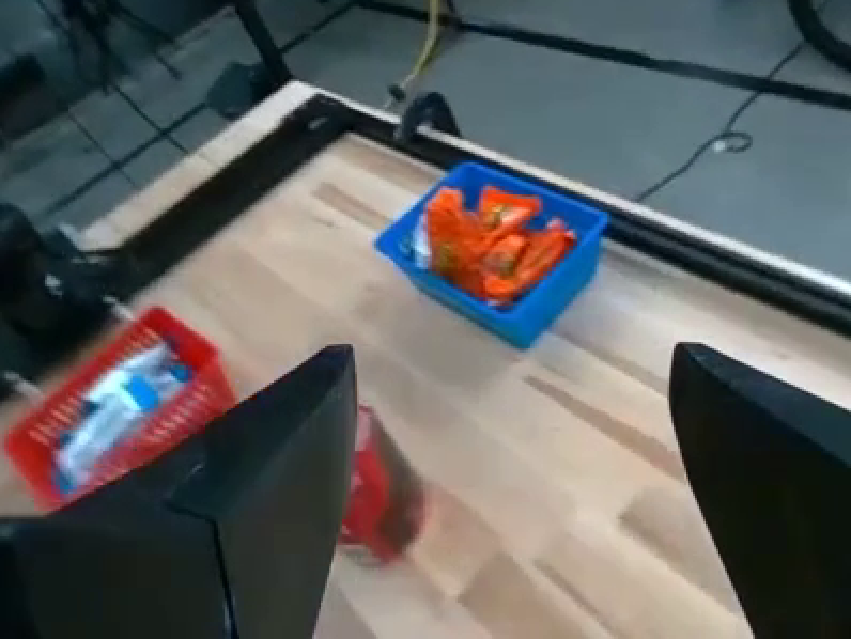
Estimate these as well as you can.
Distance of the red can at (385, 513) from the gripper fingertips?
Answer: About 12.4 inches straight-line.
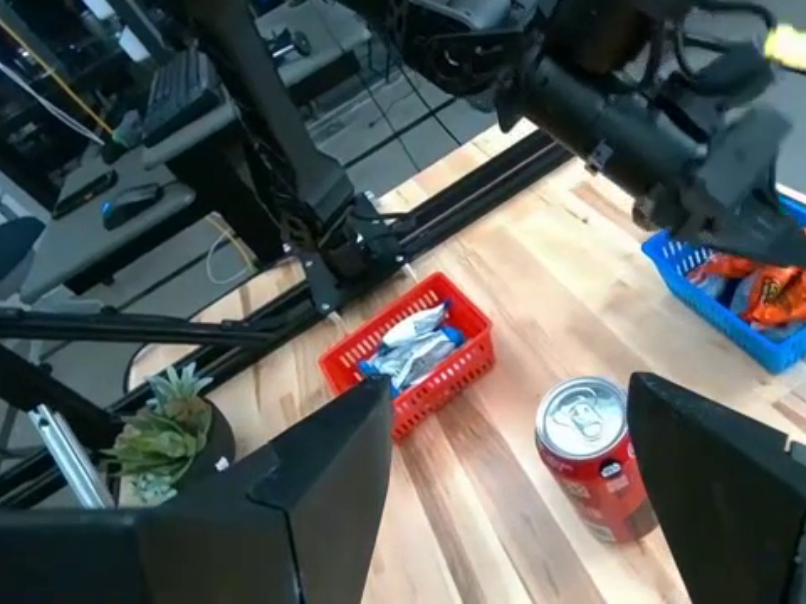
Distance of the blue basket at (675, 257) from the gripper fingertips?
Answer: About 16.4 inches straight-line.
